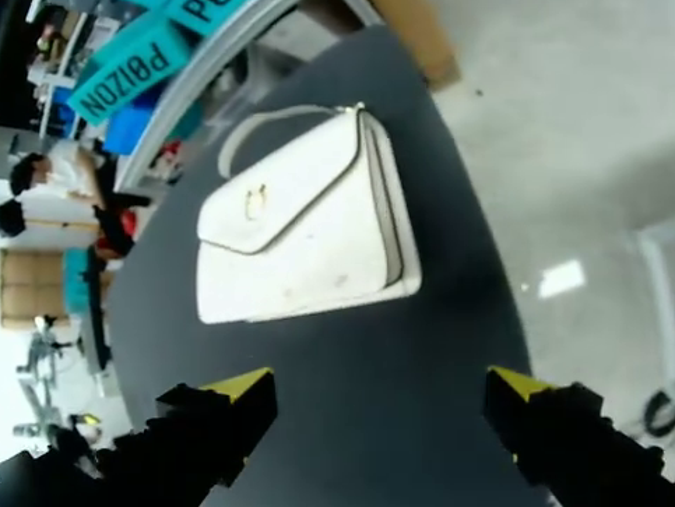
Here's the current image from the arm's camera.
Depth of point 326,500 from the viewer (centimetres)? 24.8cm or so.
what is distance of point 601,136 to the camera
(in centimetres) About 60.5cm from the camera.
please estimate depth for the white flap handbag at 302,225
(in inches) Looks like 7.7in.
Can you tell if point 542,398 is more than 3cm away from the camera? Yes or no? yes
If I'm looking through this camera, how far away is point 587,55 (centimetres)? Roughly 59.6cm.
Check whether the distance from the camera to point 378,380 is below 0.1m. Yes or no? no
